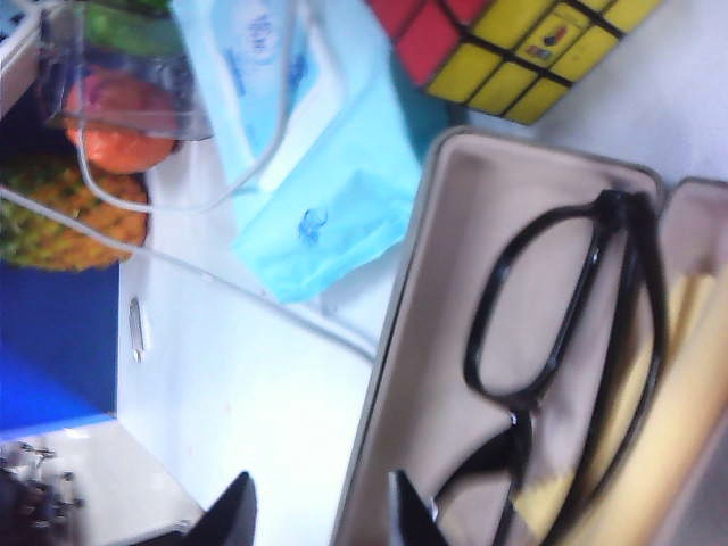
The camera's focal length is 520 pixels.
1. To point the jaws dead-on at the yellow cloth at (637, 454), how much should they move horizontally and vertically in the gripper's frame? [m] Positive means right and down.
(0.073, 0.022)
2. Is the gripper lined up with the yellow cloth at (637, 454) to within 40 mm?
no
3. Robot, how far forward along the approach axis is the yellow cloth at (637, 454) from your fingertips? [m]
0.024
